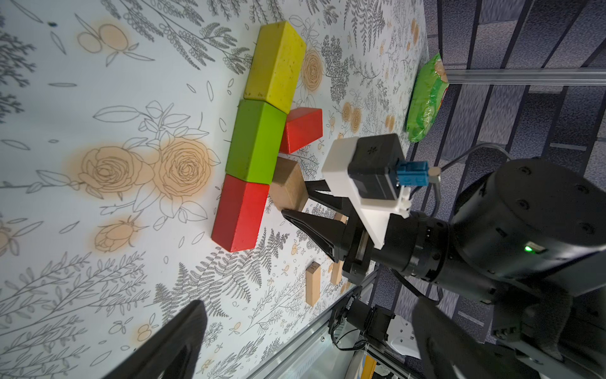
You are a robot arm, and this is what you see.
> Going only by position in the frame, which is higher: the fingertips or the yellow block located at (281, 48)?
the yellow block located at (281, 48)
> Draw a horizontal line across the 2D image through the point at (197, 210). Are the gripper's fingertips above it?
no
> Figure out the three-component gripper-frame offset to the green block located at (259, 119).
36 mm to the left, 58 mm up, 110 mm forward
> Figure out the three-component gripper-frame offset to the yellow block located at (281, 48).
20 mm to the left, 104 mm up, 131 mm forward
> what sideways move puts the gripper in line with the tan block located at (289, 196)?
17 mm to the left
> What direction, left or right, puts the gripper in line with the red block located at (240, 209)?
left
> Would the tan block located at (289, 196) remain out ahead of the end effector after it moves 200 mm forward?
no
